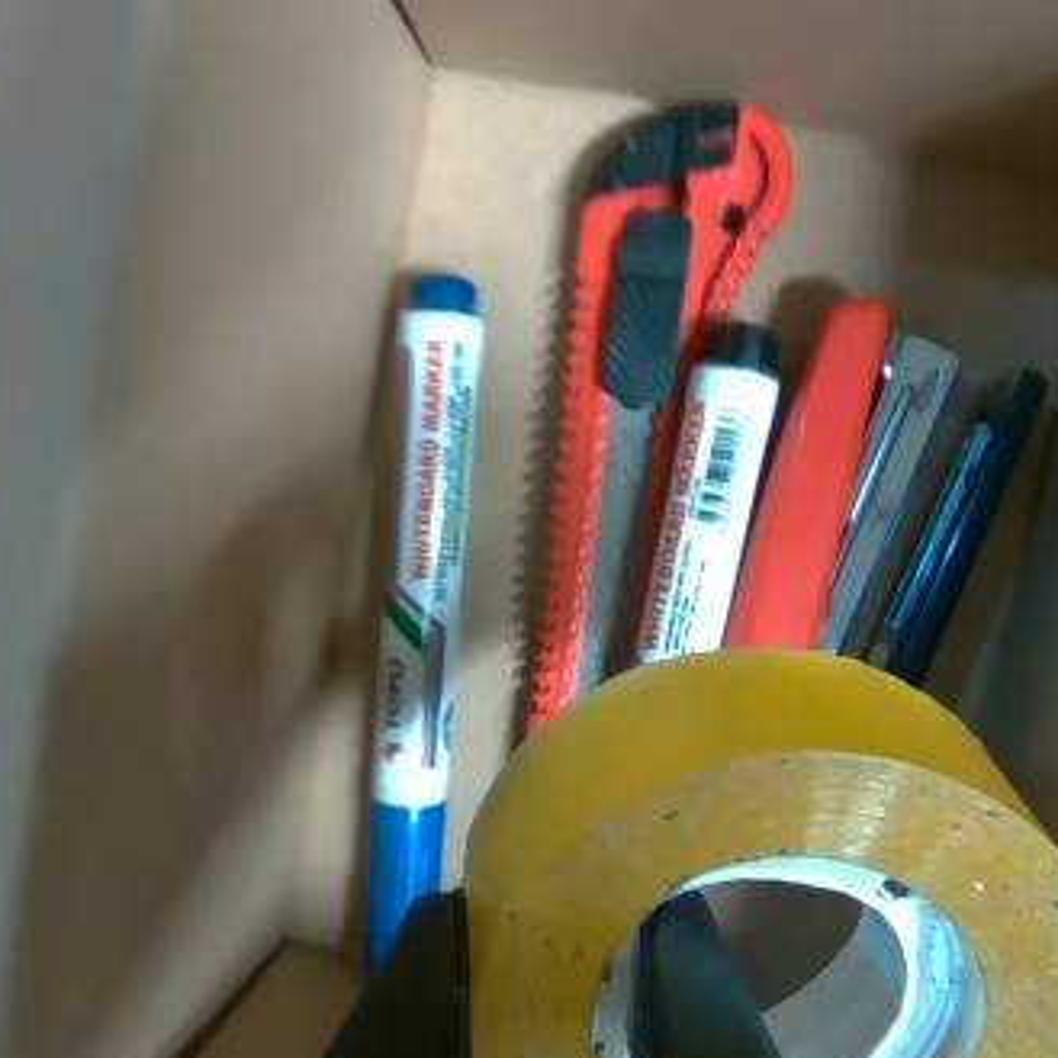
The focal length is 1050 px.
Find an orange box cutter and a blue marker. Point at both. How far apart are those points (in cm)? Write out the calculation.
Orange box cutter: pixel (693, 181), depth: about 18.5 cm
Blue marker: pixel (442, 323), depth: about 19.0 cm
Gap in the image plane: about 5.1 cm
Depth gap = 19.0 - 18.5 = 0.5 cm
Total distance = sqrt(gap in the image plane^2 + depth gap^2) = sqrt(5.1^2 + 0.5^2) = 5.1 cm
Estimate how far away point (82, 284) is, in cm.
11.5
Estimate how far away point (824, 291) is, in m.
0.194
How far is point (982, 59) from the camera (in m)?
0.154
